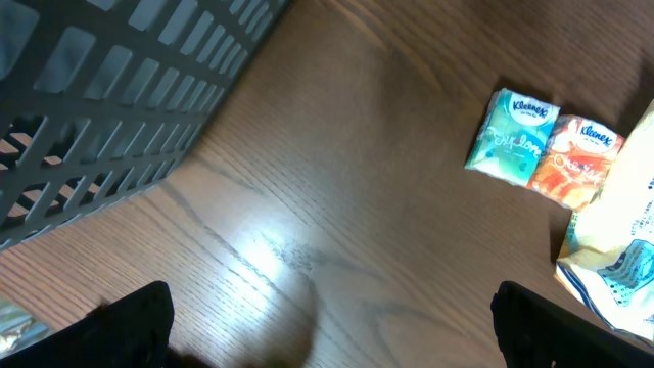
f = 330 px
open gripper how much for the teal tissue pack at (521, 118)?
5.5cm.
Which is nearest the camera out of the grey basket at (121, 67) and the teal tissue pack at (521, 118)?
The grey basket.
